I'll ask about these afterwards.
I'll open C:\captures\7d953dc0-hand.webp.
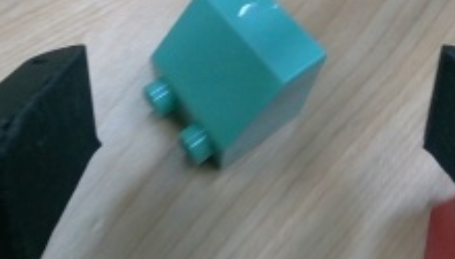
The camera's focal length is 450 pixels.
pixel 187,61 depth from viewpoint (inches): 4.3
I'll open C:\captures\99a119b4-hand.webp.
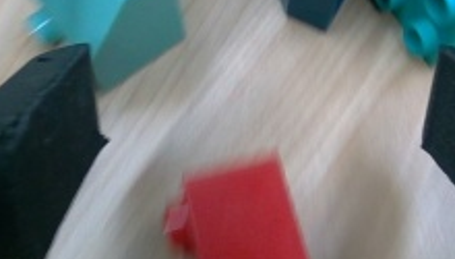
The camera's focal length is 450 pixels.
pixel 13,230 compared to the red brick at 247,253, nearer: pixel 13,230
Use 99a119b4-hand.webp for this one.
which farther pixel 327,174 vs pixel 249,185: pixel 327,174
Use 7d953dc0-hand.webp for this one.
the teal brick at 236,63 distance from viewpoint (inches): 4.0
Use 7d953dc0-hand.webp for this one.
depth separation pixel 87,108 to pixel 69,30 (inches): 1.6
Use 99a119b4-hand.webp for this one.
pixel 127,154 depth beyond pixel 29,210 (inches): 1.8
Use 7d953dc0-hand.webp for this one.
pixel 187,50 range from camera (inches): 4.3
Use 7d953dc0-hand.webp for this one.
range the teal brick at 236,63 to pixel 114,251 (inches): 2.1
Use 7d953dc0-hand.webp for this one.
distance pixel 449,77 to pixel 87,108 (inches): 2.8
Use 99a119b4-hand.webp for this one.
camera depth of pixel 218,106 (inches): 4.8
